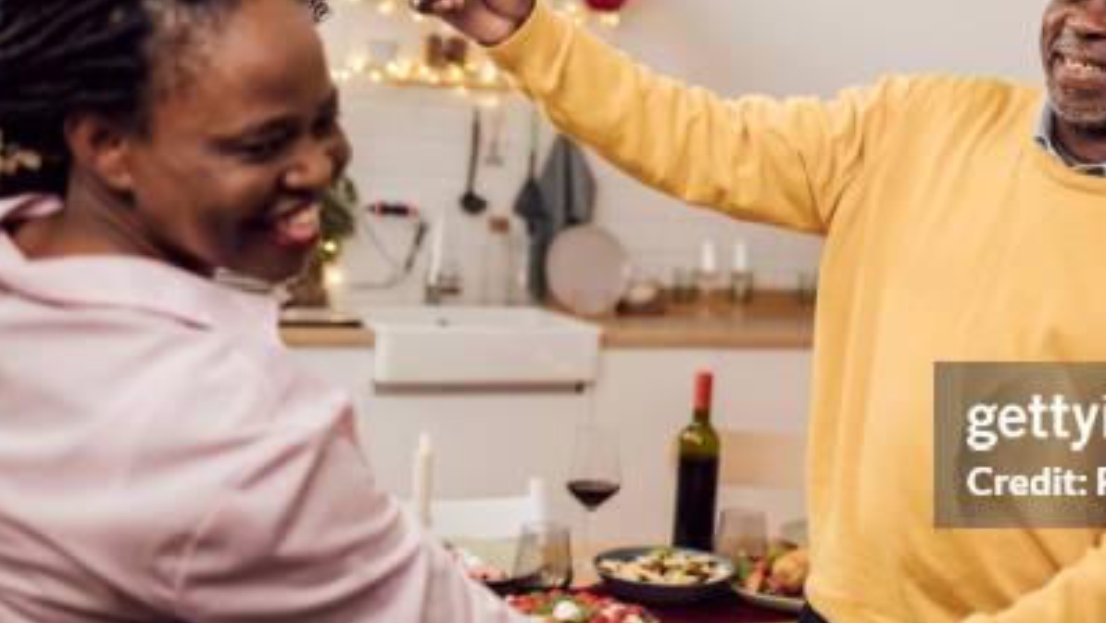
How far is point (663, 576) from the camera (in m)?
2.539
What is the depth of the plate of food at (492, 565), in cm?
250.5
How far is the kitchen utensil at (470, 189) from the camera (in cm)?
522.7
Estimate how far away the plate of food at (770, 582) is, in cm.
251.2
